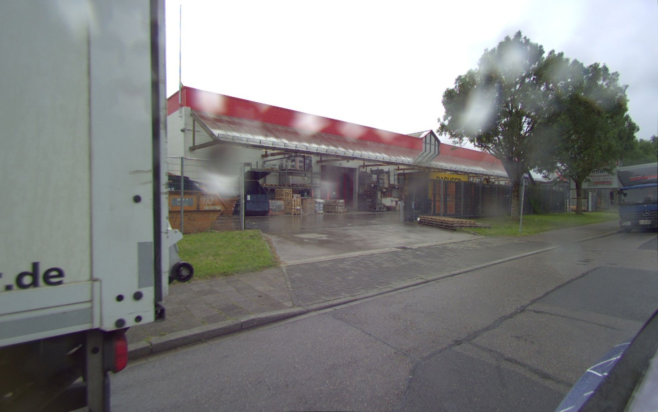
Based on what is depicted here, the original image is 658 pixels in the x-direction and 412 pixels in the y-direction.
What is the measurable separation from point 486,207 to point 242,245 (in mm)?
20936

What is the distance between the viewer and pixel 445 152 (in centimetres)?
4778

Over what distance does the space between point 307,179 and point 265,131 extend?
6997 millimetres

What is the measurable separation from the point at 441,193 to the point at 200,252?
16.5 metres

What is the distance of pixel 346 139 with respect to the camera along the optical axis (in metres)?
33.8

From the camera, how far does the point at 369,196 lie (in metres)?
37.6

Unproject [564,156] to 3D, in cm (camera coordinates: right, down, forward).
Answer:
(1279, -234, 1811)

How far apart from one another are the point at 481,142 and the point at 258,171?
1702cm

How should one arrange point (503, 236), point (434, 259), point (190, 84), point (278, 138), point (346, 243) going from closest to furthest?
1. point (190, 84)
2. point (434, 259)
3. point (346, 243)
4. point (503, 236)
5. point (278, 138)

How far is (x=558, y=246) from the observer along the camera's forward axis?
1187 centimetres

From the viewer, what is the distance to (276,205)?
24.1 meters

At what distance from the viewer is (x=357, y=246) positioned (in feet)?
33.2

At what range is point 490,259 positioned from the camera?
911 cm

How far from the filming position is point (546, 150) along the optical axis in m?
20.6

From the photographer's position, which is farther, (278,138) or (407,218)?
(278,138)

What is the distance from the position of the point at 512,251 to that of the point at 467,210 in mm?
13093

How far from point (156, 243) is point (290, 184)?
22.1 m

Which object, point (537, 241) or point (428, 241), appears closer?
point (428, 241)

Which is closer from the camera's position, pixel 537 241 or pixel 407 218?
pixel 537 241

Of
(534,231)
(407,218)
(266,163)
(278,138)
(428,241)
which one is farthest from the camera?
(266,163)

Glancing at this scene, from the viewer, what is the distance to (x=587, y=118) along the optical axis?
18.2m

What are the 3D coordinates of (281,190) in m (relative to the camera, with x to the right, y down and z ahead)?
(-3.36, -0.90, 26.83)

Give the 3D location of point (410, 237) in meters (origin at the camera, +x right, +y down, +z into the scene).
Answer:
(3.06, 1.22, 12.15)
